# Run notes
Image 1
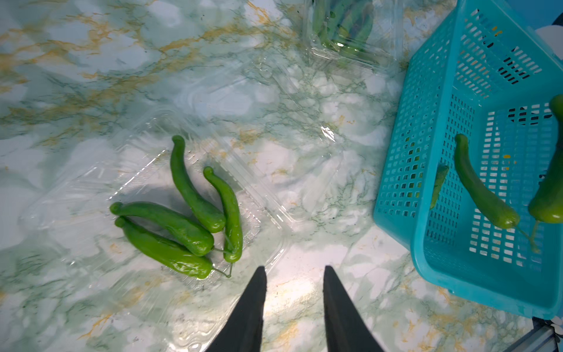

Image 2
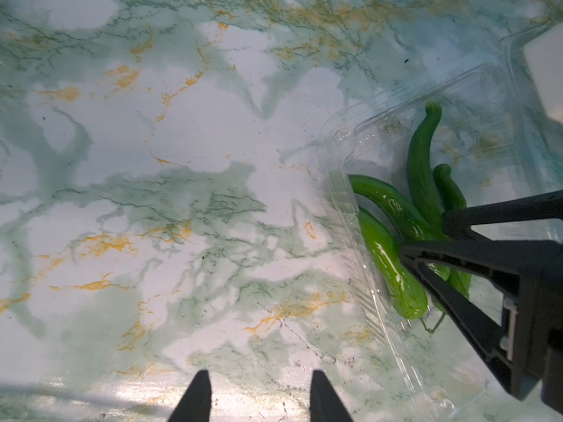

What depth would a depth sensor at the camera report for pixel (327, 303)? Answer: 0.215 m
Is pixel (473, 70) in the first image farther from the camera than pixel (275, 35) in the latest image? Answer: Yes
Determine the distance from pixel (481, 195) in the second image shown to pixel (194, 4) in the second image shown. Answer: 0.253 m
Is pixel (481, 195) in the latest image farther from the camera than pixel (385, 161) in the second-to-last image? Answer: No
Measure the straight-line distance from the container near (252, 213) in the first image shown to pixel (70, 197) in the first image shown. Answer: 0.174 m
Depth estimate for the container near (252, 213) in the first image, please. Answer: 0.240 m
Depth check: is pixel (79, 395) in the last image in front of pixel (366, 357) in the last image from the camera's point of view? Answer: Yes
